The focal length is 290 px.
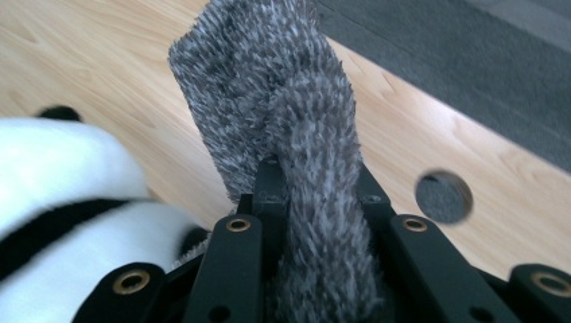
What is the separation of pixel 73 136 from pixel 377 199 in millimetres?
177

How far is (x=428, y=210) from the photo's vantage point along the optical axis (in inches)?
9.74

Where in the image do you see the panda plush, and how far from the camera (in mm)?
(68, 202), 149 mm

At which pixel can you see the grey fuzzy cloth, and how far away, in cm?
(270,86), 10.6 cm

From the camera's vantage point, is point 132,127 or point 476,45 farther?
point 476,45

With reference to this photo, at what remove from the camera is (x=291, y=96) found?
0.09 metres

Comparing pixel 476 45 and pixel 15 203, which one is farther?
pixel 476 45

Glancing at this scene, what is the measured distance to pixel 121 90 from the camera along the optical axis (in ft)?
0.95

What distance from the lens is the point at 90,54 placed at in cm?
30.6

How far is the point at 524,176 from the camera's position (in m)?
0.26

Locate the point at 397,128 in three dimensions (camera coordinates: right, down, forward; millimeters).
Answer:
(106, -31, 274)

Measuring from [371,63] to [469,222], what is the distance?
6.92 inches

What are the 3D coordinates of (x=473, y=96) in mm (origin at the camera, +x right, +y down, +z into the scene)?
(686, -237, 1057)

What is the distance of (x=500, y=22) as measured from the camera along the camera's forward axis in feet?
3.87

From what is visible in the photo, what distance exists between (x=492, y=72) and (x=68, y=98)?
1.31 metres

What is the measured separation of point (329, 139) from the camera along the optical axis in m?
0.09

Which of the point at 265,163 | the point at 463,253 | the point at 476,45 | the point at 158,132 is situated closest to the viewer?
the point at 265,163

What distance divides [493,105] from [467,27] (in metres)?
0.36

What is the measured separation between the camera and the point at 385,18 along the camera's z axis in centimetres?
118.7
